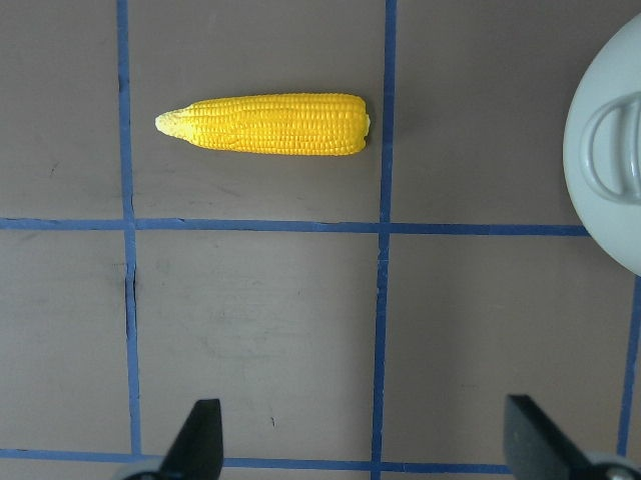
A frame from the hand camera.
the corn located at (266, 125) camera depth: 376 mm.
distance from the corn located at (266, 125) to point (586, 170): 236 mm.
Euclidean distance point (427, 294) to point (218, 50): 293 mm.
point (218, 50) distance to camera: 414 mm.
